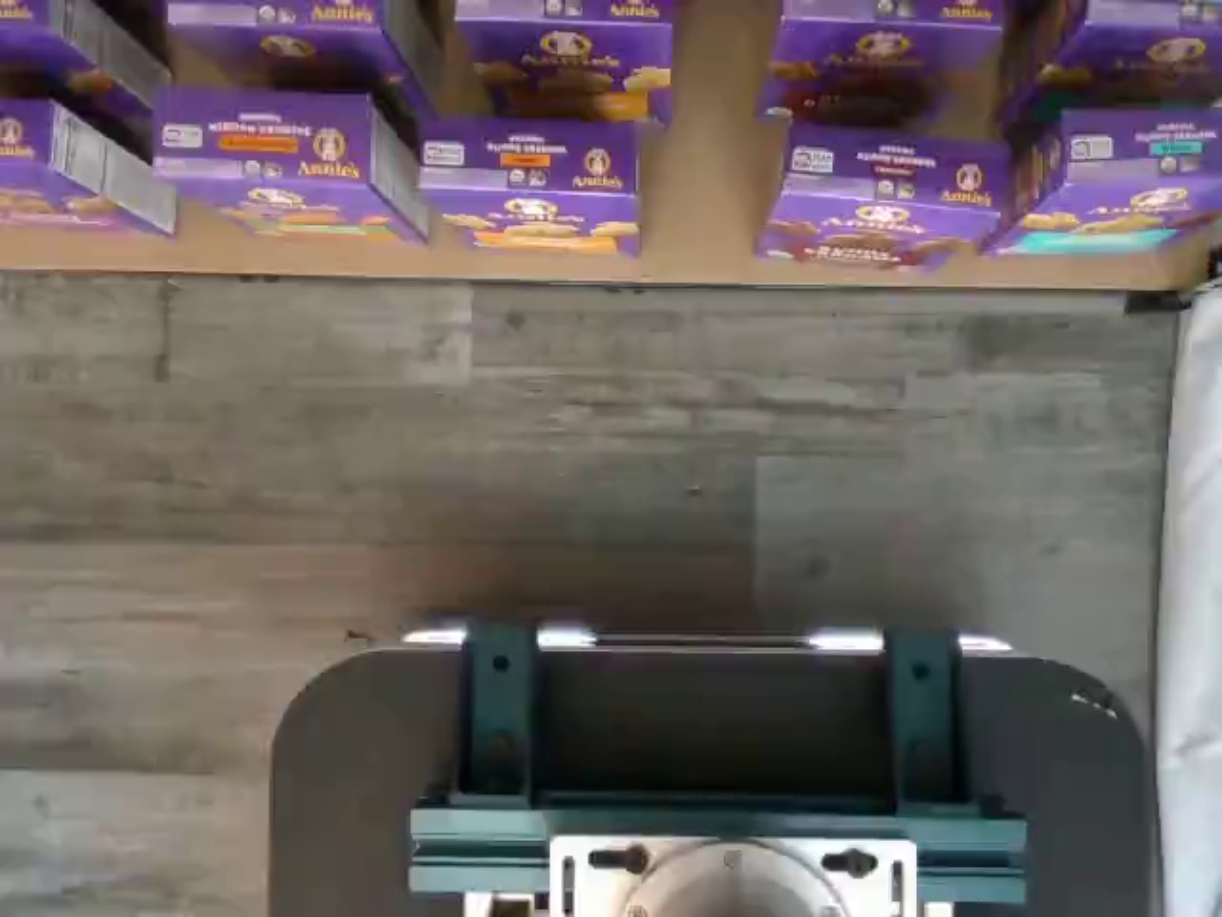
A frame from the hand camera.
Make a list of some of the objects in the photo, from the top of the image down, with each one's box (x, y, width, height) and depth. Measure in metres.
purple cracker box: [456, 0, 220, 122], 0.777 m
purple cracker box: [762, 0, 244, 126], 0.788 m
purple cracker box: [168, 0, 275, 118], 0.765 m
purple cracker box: [999, 0, 223, 126], 0.724 m
purple cracker box: [155, 88, 273, 153], 0.726 m
purple cracker box: [0, 99, 176, 136], 0.748 m
purple cracker box: [989, 109, 233, 145], 0.718 m
purple cracker box: [420, 118, 220, 136], 0.721 m
purple cracker box: [758, 124, 252, 145], 0.717 m

